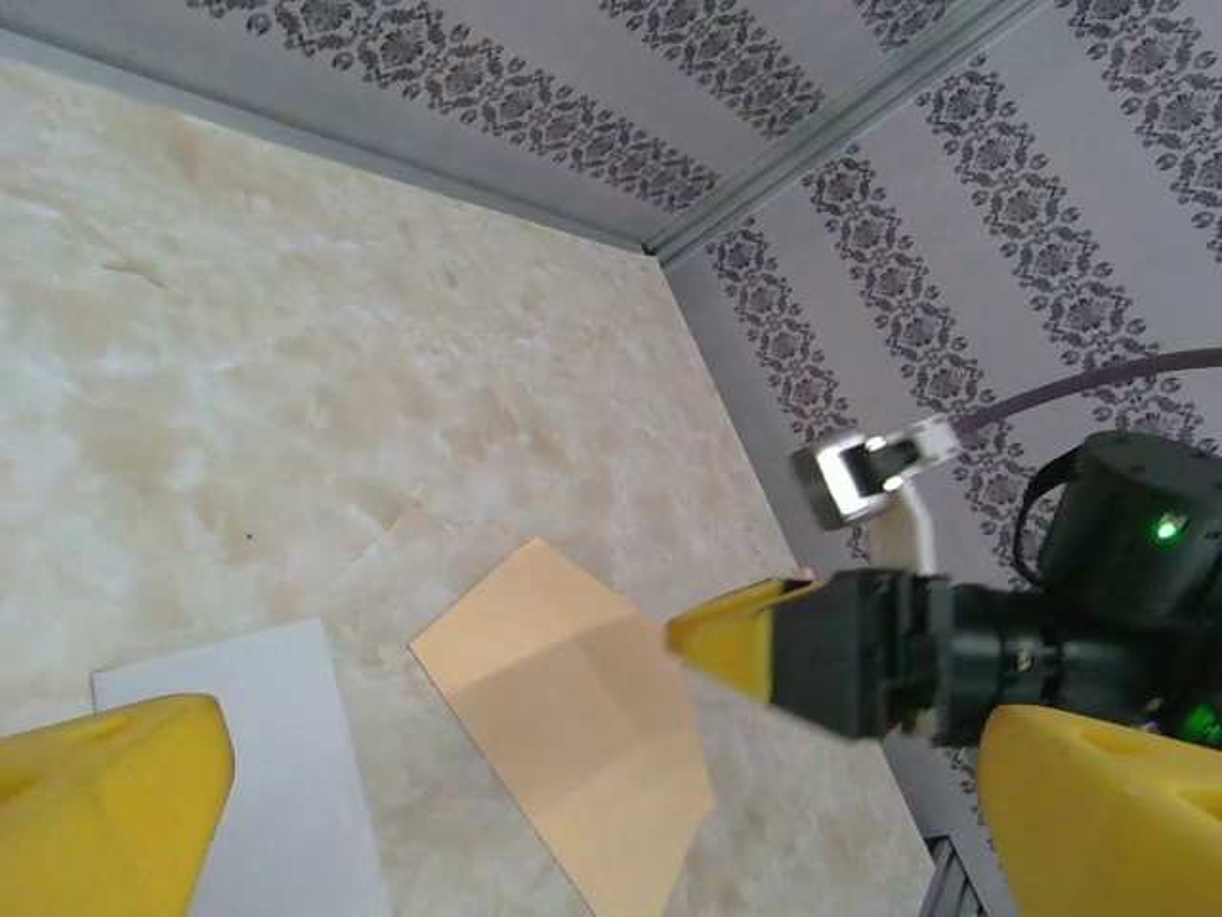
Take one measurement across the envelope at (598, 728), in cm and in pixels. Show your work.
Actual size: about 21.7 cm
Edges: (491, 574), (684, 853)
Size in the image = sqrt((684 - 491)^2 + (853 - 574)^2) = 339 px
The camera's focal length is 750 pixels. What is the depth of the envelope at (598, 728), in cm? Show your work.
Distance from the camera = focal length * actual size / size in the image = 750 * 21.7 / 339 = 48.0 cm
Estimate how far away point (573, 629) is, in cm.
48.8
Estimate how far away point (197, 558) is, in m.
0.323
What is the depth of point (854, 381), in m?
0.817
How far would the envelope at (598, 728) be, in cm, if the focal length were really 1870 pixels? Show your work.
Distance from the camera = focal length * actual size / size in the image = 1870 * 21.7 / 339 = 119.7 cm
